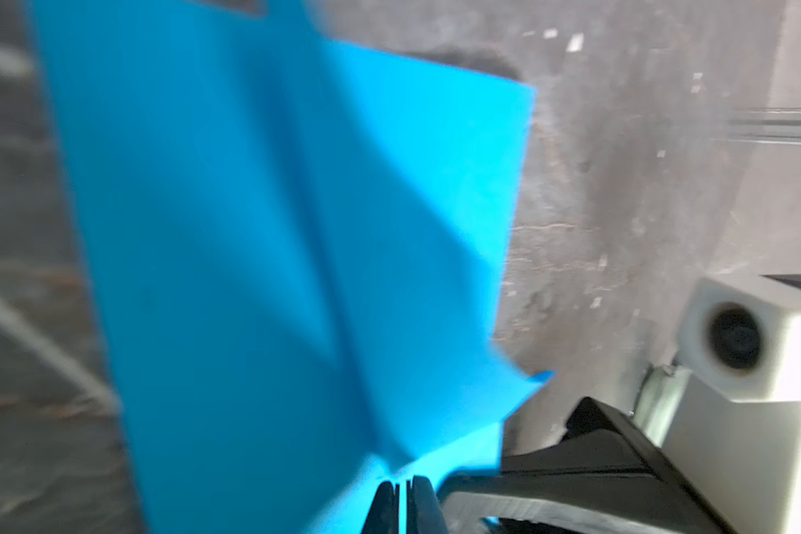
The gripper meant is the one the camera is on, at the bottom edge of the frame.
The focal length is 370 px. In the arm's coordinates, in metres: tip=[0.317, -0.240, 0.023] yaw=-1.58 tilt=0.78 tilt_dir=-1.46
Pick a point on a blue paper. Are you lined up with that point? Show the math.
Blue paper: pixel (212, 154)
Going straight down, the gripper lands at: (366, 476)
Offset right in the image ≈ -0.028 m
Offset up in the image ≈ 0.080 m
Image right, in the arm's axes = (cos(yaw), sin(yaw)) = (cos(-1.58), sin(-1.58)) = (-0.009, -1.000)
Image up, in the arm's axes = (-sin(yaw), cos(yaw)) = (1.000, -0.009)
Move = offset right · image right + offset up · image up = -0.028 · (-0.009, -1.000) + 0.080 · (1.000, -0.009) = (0.080, 0.027) m
Goal = tip + move = (0.317, -0.240) + (0.080, 0.027) = (0.397, -0.213) m
Distance to move = √(0.080² + 0.027²) = 0.084 m
Lined up (within 0.02 m)? 0.084 ≥ 0.02, so no
